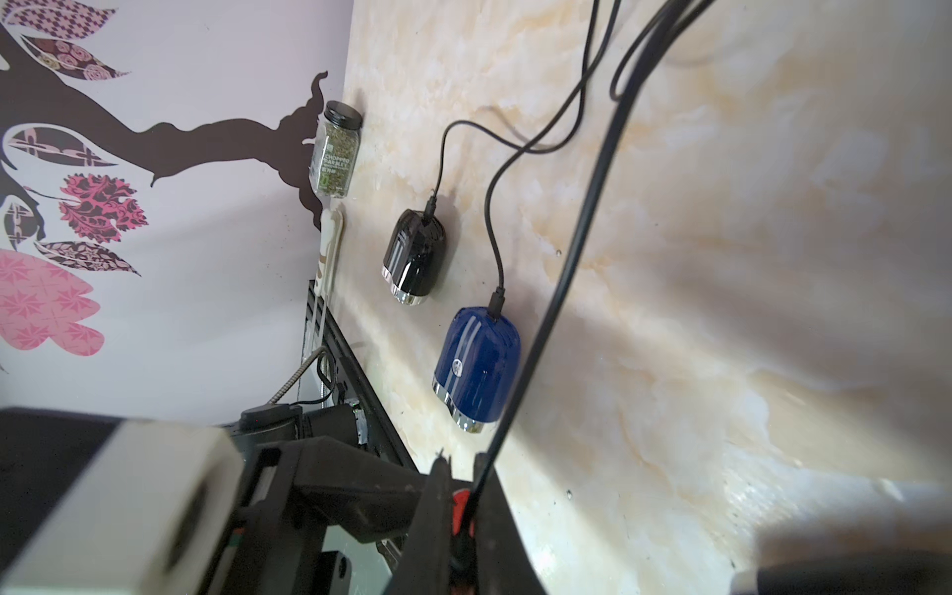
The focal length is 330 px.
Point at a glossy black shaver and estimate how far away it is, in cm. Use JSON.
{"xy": [414, 263], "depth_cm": 26.6}
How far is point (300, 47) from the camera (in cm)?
48.8
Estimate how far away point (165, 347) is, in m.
0.537
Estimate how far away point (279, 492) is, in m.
0.133
